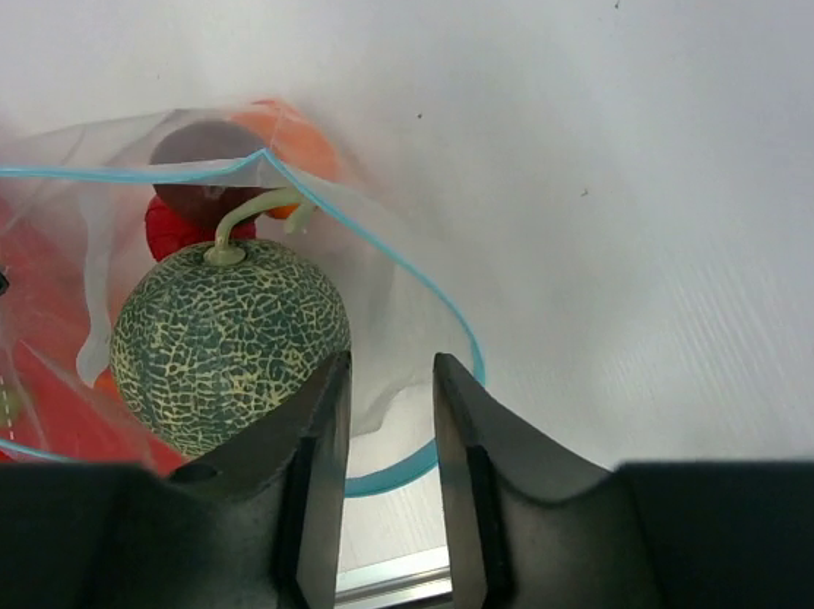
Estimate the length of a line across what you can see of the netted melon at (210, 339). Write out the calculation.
True span ≈ 10.7 cm
Endpoints: (125, 402), (313, 265)
Span in the image = sqrt((313 - 125)^2 + (402 - 265)^2) = 233 px
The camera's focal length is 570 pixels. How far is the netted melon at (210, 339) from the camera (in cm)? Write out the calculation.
Depth = focal length * true span / span in the image = 570 * 10.7 / 233 = 26.2 cm
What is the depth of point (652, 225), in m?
0.350
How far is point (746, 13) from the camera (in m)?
0.340
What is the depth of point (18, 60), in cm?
50.7
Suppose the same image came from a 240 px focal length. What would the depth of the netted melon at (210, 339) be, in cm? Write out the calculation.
Depth = focal length * true span / span in the image = 240 * 10.7 / 233 = 11.0 cm
